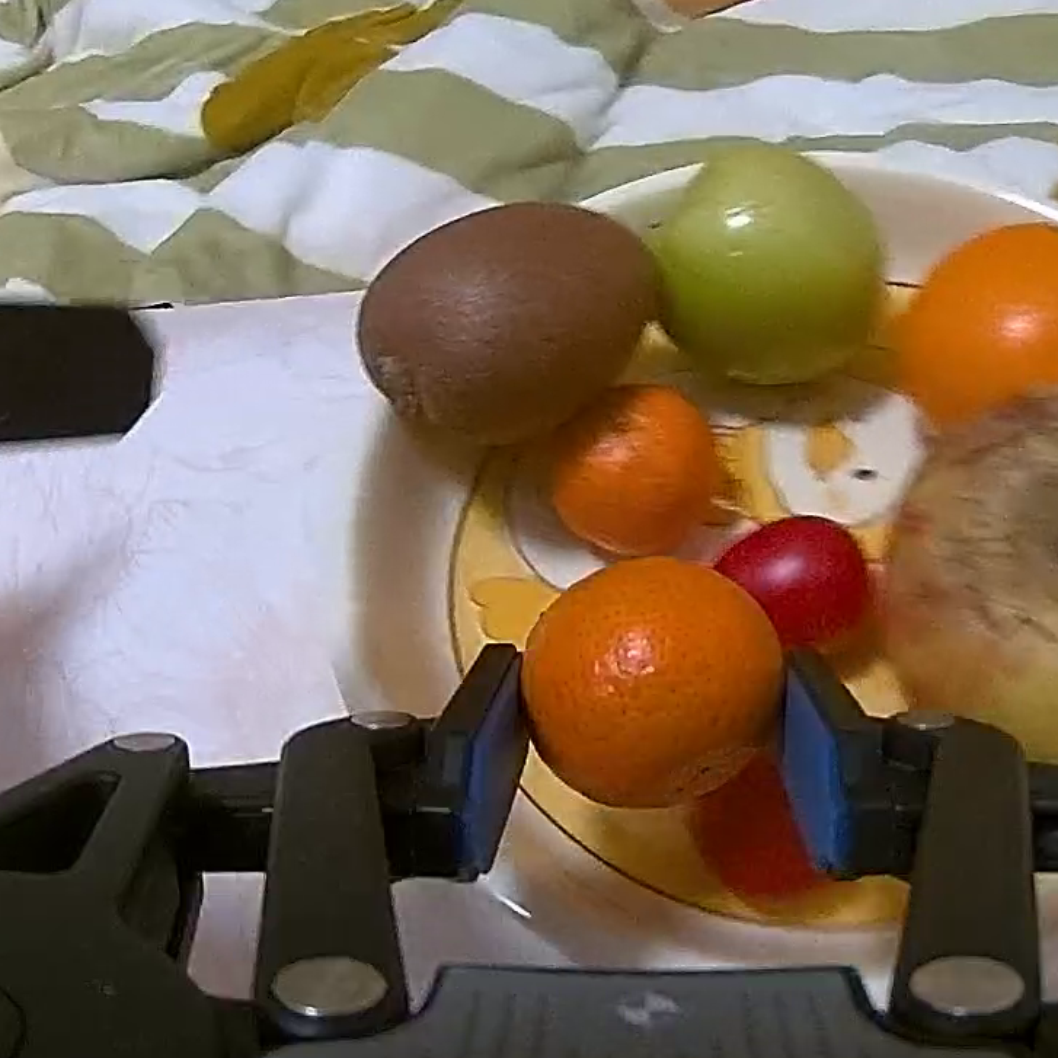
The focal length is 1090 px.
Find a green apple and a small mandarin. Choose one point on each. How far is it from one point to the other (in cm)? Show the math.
Green apple: pixel (766, 262), depth ≈ 22.8 cm
Small mandarin: pixel (636, 467), depth ≈ 21.6 cm
Difference across the image ≈ 5.1 cm
Depth difference = 22.8 - 21.6 = 1.2 cm
Distance = sqrt(difference across the image^2 + depth difference^2) = sqrt(5.1^2 + 1.2^2) = 5.2 cm
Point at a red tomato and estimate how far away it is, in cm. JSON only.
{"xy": [798, 581], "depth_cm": 19.8}
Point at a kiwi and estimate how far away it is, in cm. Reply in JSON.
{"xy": [507, 322], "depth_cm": 20.3}
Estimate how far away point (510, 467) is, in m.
0.246
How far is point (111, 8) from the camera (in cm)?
78.4
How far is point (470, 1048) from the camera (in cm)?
5.2
